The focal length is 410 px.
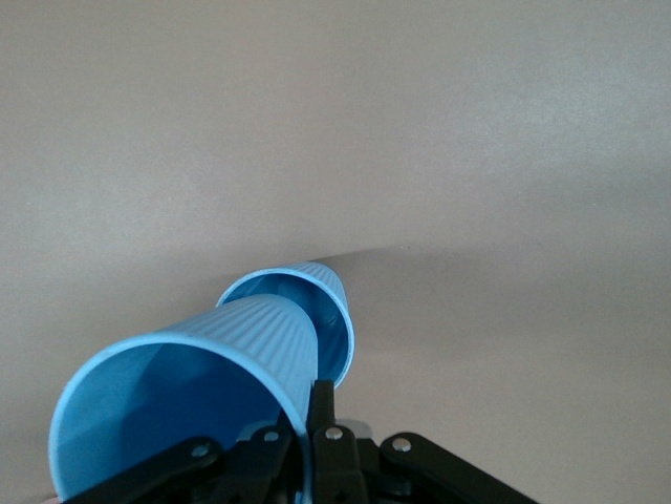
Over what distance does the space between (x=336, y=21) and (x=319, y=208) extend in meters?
0.137

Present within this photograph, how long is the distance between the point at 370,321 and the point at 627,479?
0.246 meters

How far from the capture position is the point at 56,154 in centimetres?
33.1

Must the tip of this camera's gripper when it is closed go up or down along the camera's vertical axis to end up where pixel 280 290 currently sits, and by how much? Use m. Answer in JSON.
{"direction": "up", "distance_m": 0.030}

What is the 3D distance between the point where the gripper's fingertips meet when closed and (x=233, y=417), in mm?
53

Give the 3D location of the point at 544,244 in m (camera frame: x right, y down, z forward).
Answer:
(0.157, -0.007, 0.306)

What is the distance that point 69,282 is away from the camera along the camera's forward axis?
13.73 inches

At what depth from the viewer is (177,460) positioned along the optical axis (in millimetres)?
105

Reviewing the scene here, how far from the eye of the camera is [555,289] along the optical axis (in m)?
0.310

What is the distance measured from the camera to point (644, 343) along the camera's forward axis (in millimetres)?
310

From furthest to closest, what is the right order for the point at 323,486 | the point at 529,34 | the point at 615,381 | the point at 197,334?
1. the point at 615,381
2. the point at 529,34
3. the point at 197,334
4. the point at 323,486

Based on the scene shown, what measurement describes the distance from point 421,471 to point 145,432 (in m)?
0.118

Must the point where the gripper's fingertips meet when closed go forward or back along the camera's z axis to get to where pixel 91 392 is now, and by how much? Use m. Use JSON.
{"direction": "back", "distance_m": 0.027}

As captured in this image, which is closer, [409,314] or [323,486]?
[323,486]

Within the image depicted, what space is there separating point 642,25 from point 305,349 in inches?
12.43

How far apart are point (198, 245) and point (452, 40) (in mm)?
249

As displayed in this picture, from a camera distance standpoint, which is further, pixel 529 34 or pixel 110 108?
pixel 110 108

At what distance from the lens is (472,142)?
0.300 metres

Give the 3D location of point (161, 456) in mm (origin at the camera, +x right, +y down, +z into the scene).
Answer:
(-47, 54, 107)

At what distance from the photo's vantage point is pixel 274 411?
0.199 metres

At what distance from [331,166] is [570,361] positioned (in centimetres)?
24.3

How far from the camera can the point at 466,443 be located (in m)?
0.337

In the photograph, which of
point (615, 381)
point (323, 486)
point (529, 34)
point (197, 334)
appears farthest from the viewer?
point (615, 381)

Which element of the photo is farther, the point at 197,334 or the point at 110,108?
the point at 110,108

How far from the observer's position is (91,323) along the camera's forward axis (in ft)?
1.159

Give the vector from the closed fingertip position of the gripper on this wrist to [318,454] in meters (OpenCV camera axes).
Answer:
(0.006, -0.007, -0.057)

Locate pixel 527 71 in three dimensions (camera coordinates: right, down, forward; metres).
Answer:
(0.136, -0.130, 0.289)
